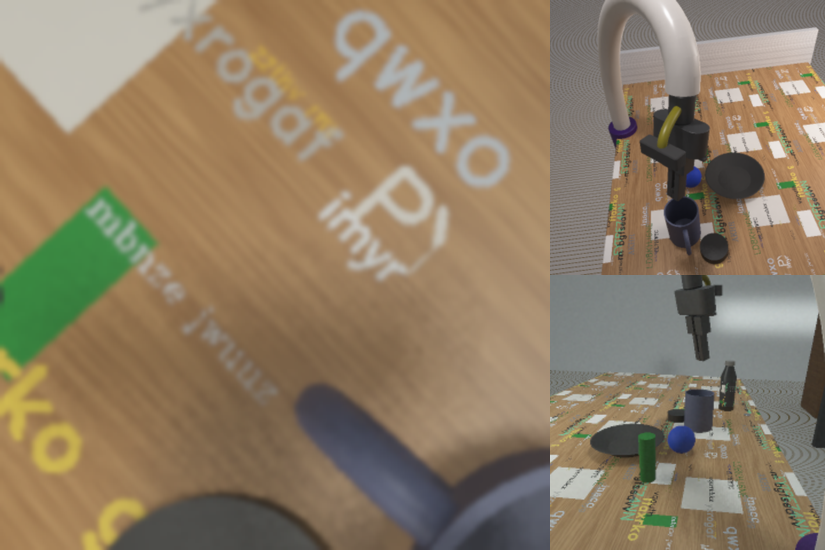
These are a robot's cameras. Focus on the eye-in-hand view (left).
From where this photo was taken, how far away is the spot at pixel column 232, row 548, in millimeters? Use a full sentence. Seen from the camera, the spot at pixel column 232, row 548 lies at a depth of 290 mm.
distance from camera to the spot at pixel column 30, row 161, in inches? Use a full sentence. The spot at pixel column 30, row 161 is at a depth of 13 in.
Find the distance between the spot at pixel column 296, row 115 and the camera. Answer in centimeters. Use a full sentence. In this image, the depth of the spot at pixel column 296, row 115 is roughly 32 cm.
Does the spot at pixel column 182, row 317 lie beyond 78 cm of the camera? Nope
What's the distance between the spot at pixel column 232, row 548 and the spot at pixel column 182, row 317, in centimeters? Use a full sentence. Between the spot at pixel column 232, row 548 and the spot at pixel column 182, row 317, the distance is 6 cm.
